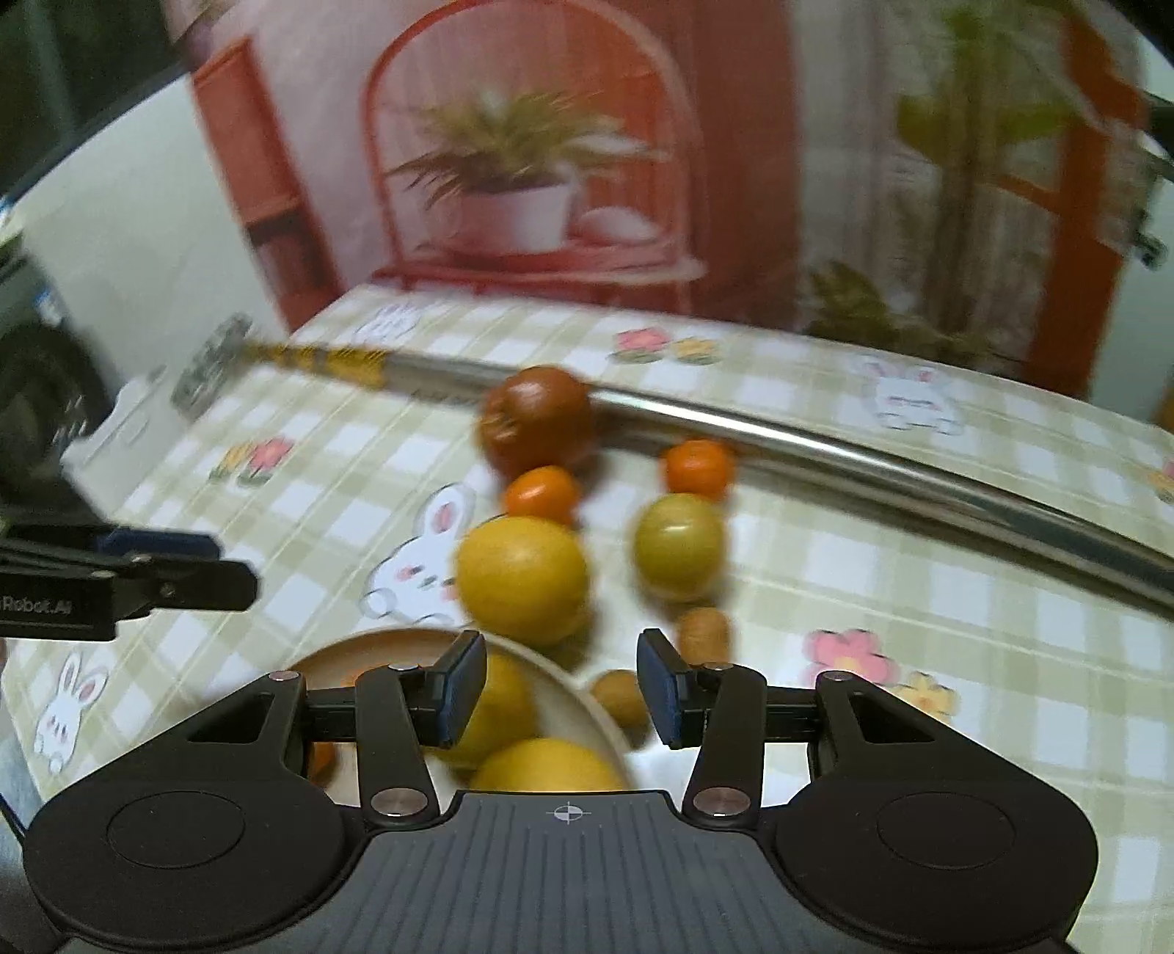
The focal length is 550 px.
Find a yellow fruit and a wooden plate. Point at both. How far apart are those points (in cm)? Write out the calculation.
Yellow fruit: pixel (523, 577), depth ~ 21.4 cm
Wooden plate: pixel (569, 713), depth ~ 19.8 cm
Offset across the image ~ 5.3 cm
Depth offset = 21.4 - 19.8 = 1.6 cm
Distance = sqrt(offset across the image**2 + depth offset**2) = sqrt(5.3**2 + 1.6**2) = 5.5 cm
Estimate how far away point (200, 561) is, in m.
0.16
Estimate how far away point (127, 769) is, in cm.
5.0
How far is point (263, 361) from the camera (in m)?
0.50
